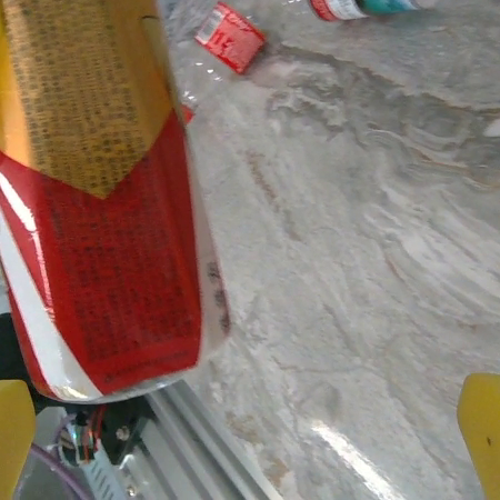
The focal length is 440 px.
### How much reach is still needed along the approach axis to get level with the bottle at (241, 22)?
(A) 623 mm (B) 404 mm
(B)

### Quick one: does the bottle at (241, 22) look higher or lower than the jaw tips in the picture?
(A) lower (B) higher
(B)

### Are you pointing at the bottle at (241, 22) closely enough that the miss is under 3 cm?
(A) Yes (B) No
(B)

